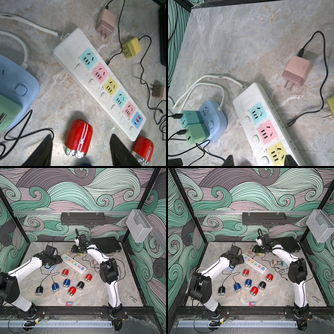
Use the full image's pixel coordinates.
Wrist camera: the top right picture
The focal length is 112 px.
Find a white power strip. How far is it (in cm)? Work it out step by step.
Location: (250, 102)
Edges: (255, 156), (290, 137)
Span in the image = √((290 − 255)² + (156 − 137)²) = 40 px
True span ≈ 8.0 cm
Depth = focal length × true span / span in the image = 112 × 8.0 / 40 = 22.4 cm
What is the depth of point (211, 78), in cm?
35.9
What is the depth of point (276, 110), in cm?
25.2
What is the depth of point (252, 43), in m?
0.307
